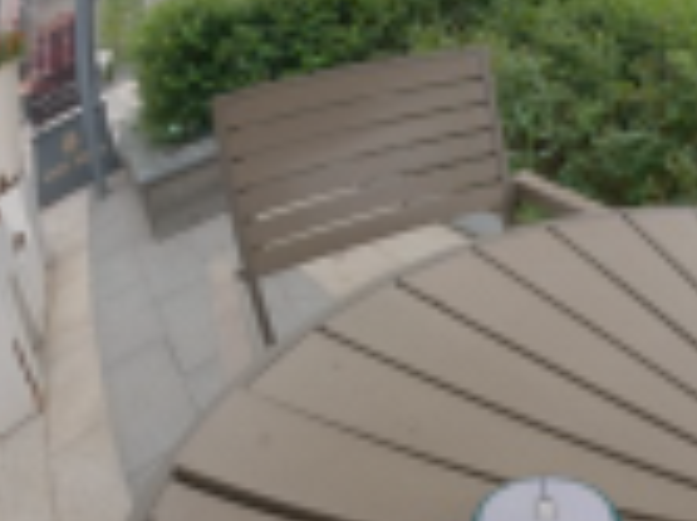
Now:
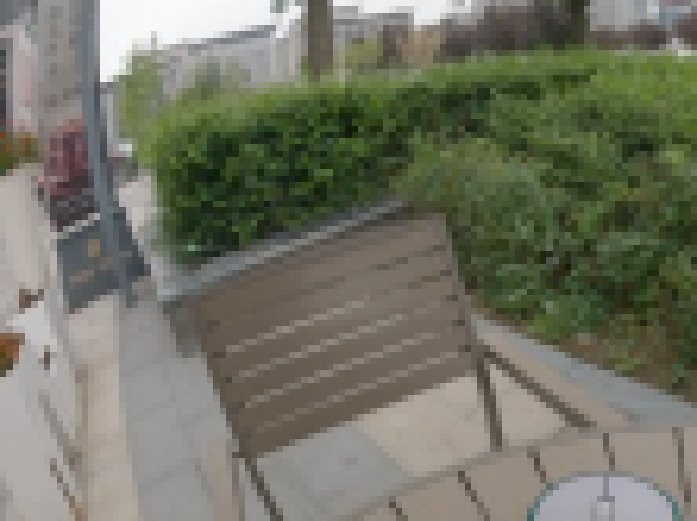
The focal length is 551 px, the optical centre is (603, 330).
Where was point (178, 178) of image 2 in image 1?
[170, 59]
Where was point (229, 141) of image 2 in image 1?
[224, 22]
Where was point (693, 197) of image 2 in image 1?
out of view
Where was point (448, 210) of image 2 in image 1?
hidden
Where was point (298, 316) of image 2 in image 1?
[325, 128]
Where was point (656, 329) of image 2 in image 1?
hidden
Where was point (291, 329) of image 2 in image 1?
[316, 141]
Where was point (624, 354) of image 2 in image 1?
hidden
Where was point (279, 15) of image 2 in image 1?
out of view
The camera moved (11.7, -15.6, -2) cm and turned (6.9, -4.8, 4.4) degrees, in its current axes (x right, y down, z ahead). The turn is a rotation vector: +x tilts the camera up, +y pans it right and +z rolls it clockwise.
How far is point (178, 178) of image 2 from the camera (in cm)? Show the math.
In image 1: (170, 59)
Lens distortion: too large to triangulate
Depth ≈ 212.2 cm
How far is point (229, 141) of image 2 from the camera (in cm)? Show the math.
In image 1: (224, 22)
Lens distortion: too large to triangulate
Depth ≈ 226.2 cm
